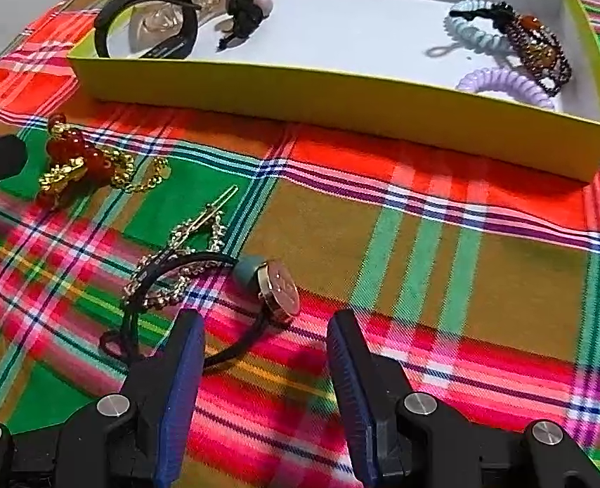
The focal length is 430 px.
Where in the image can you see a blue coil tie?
(473,31)

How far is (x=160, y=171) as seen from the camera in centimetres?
18.8

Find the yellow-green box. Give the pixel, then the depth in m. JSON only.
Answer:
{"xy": [336, 87], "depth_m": 0.164}

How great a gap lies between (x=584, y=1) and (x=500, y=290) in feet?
0.872

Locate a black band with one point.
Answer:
[126, 24]

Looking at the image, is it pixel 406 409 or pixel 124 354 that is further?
pixel 124 354

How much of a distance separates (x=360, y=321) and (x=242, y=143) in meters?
0.097

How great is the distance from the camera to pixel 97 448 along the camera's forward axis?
0.213ft

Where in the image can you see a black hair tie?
(161, 305)

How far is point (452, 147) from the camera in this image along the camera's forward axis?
0.170 m

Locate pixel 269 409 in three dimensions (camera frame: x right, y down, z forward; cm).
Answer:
(-0.9, 5.1, 12.7)

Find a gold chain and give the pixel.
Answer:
(143,175)

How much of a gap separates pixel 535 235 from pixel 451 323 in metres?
0.049

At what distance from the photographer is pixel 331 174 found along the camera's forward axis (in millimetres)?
173

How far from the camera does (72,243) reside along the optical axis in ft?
0.569

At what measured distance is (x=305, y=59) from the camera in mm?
219

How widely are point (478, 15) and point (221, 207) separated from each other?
0.562 feet

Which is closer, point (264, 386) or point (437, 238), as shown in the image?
point (264, 386)

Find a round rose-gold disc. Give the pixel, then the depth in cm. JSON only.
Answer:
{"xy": [282, 291], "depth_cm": 13.5}

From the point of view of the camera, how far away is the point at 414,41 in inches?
8.56

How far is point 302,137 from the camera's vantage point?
0.185 meters

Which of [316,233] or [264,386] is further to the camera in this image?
[316,233]

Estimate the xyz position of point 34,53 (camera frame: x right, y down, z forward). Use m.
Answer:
(-0.216, -0.154, 0.281)
